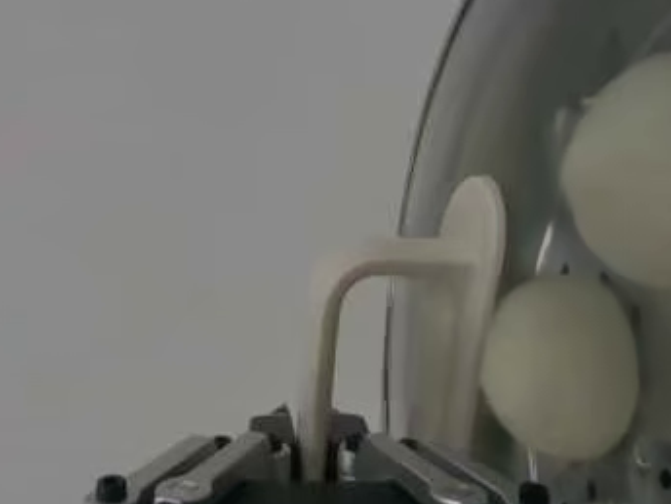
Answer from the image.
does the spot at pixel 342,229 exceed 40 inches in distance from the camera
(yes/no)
No.
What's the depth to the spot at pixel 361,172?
20 inches.
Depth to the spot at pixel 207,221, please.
19 inches.
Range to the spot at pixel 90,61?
17 inches.
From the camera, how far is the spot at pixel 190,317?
19 inches.
